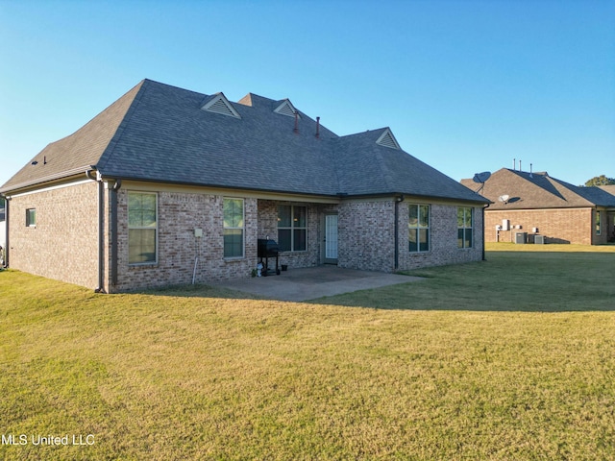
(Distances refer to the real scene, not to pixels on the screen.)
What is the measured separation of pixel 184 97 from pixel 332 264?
29.3 ft

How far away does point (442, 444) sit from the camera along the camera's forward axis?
9.56 ft

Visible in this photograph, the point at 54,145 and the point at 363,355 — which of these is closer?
the point at 363,355

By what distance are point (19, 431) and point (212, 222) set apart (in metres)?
8.22

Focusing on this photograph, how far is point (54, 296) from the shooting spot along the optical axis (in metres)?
8.87

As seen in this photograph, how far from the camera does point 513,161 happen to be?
1731 inches

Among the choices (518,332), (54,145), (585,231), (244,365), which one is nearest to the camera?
(244,365)

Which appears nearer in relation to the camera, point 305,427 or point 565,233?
point 305,427

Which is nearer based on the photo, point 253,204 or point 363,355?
point 363,355

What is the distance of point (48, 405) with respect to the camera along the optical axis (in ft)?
12.1

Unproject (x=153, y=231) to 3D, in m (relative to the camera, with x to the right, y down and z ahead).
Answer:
(-4.21, 0.04, 10.04)

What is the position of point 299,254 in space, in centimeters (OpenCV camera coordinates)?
(-33, 100, 1499)

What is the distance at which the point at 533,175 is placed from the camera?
35.4 metres

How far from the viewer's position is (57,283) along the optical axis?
10.6 meters

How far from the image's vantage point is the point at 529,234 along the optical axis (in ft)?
100

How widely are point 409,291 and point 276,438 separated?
24.6ft

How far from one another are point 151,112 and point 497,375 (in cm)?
1223

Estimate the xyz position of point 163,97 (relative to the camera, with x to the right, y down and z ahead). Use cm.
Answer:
(-526, -487, 1346)

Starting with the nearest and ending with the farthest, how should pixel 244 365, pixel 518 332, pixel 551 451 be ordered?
pixel 551 451, pixel 244 365, pixel 518 332

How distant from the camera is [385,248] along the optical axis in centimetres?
1380

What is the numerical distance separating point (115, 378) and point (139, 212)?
640cm

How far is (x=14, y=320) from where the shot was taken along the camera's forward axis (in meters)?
7.04

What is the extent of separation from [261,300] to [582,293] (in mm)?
8308
